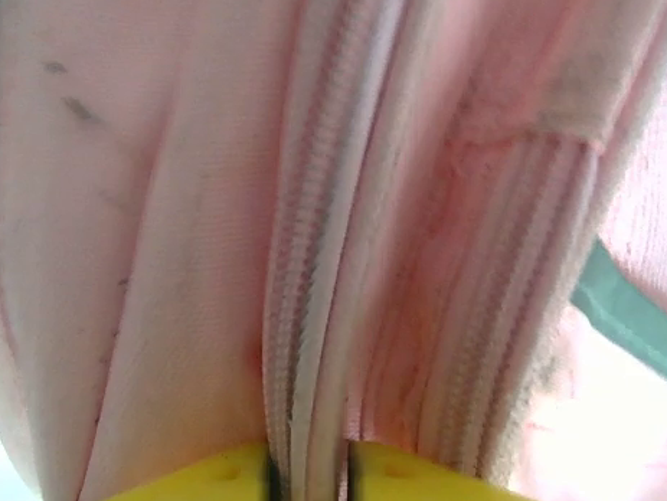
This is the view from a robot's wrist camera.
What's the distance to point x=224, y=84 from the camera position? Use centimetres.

8.9 cm.

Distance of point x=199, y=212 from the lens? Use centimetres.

9.1 cm.

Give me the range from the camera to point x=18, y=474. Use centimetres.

16.6 cm.

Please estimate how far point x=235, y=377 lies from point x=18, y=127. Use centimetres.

7.3 cm.

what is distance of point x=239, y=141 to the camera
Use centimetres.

8.9 cm.

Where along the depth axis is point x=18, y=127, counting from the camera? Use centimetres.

11.6 cm.

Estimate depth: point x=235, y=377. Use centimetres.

9.3 cm.

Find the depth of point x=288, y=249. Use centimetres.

8.1 cm.

